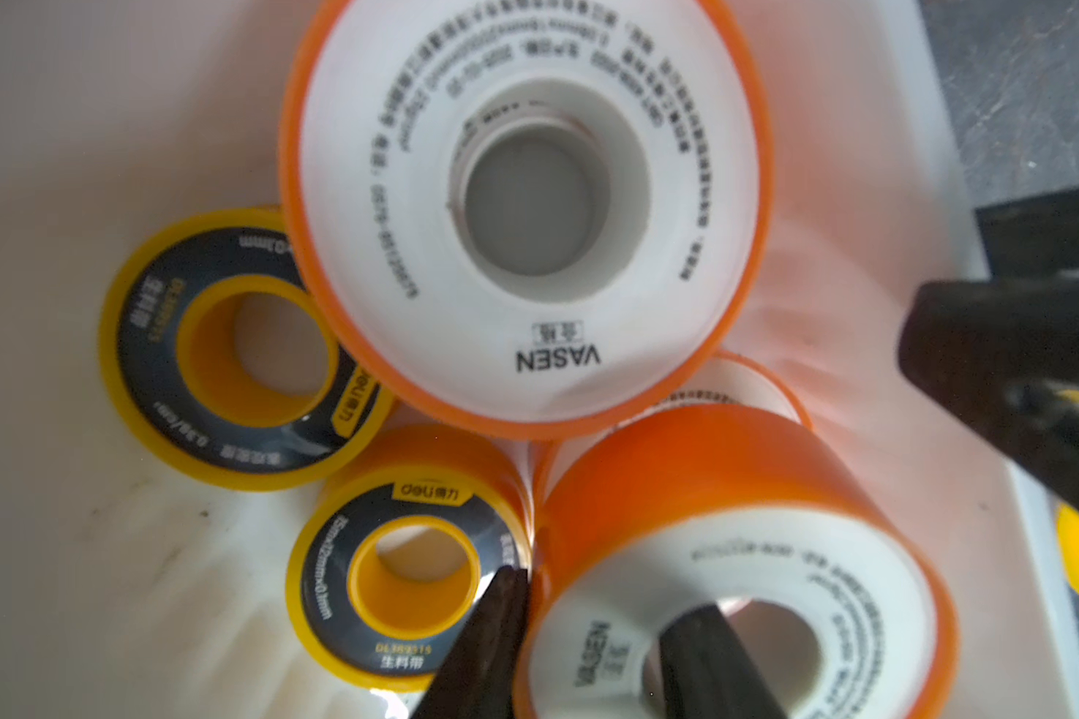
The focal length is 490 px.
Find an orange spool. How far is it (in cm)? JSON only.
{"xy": [711, 507], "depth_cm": 7.0}
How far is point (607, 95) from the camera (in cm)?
7.2
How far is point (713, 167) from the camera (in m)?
0.08
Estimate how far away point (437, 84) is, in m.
0.07
